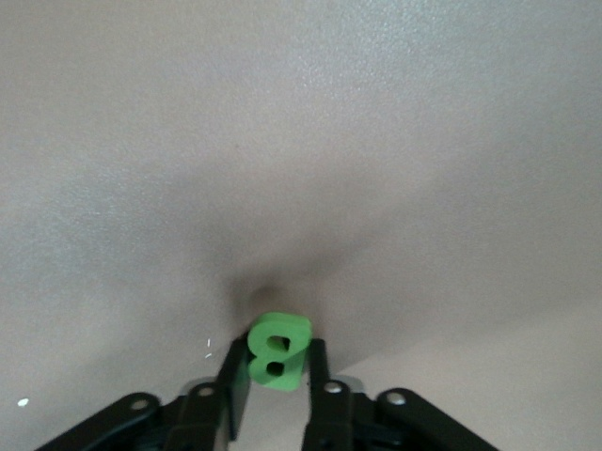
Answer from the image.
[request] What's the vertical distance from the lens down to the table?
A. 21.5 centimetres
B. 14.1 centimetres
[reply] B.
